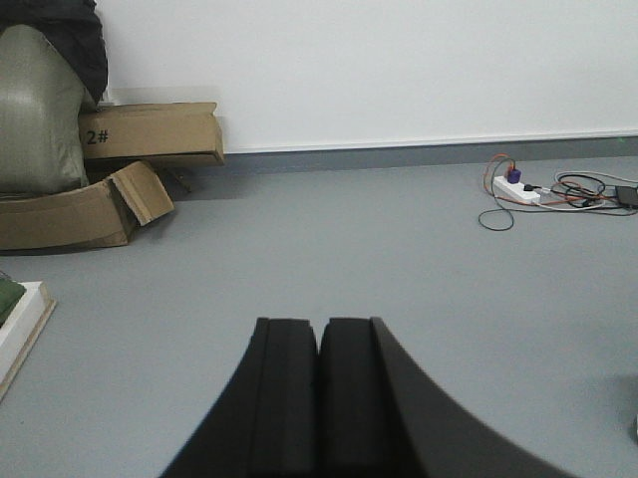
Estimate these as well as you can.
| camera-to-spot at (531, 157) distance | 235 centimetres. |
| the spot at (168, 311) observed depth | 151 centimetres. |
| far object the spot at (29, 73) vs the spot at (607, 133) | The spot at (607, 133). |
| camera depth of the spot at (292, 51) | 202 centimetres. |
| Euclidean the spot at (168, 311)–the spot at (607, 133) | 208 centimetres. |
